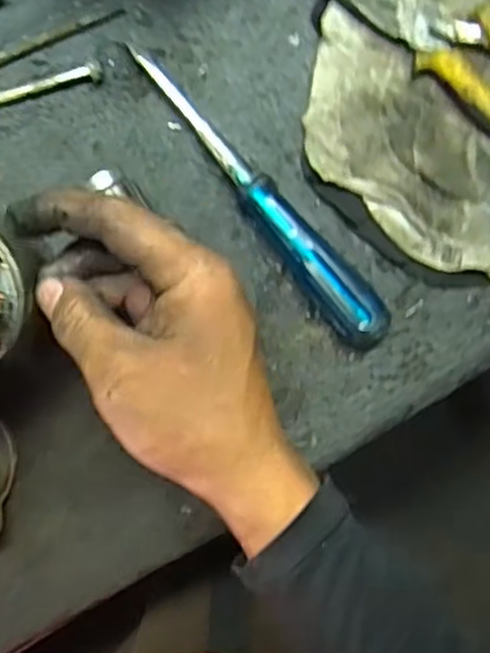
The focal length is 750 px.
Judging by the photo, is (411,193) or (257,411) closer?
(257,411)

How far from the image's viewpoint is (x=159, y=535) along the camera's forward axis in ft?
1.42

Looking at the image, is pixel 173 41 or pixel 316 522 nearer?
pixel 316 522

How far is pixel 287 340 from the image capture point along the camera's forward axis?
16.53 inches

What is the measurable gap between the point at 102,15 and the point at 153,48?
0.103 ft

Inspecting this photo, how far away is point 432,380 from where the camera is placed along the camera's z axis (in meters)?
0.42

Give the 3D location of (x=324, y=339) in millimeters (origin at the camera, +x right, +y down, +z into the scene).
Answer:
(44, 7, 420)

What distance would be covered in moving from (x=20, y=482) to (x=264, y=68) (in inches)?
10.51

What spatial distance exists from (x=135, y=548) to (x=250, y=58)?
282 millimetres

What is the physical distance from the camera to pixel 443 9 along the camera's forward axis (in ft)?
1.26

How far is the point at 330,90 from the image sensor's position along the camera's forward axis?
1.300 ft

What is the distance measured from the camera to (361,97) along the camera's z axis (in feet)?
1.30

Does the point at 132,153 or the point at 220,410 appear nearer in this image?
the point at 220,410

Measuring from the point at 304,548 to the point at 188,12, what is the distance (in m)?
0.28

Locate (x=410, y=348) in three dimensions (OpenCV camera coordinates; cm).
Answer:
(9.1, 1.2, 41.8)

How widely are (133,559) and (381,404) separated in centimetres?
17.0

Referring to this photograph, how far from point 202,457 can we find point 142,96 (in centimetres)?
21.5

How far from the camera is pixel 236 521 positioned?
298mm

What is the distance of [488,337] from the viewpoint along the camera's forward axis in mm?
418

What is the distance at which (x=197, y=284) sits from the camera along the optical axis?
0.927 feet

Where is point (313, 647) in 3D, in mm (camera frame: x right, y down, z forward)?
(27, 127, 295)
